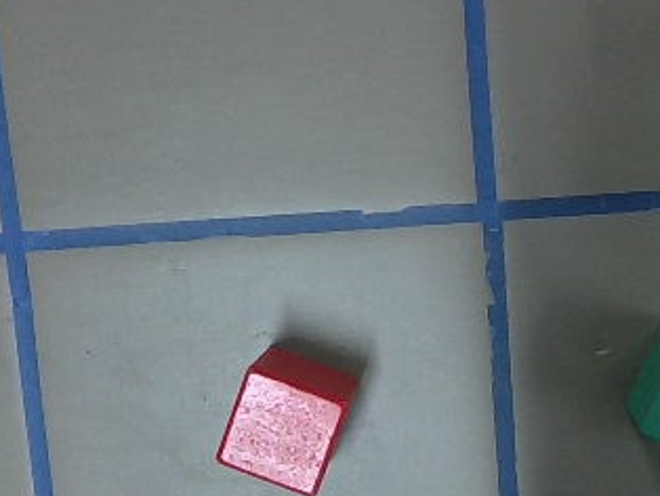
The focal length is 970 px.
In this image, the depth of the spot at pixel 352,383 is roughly 488 mm.
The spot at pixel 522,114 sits 469 mm from the camera.
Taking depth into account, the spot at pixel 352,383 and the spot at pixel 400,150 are 119 mm apart.
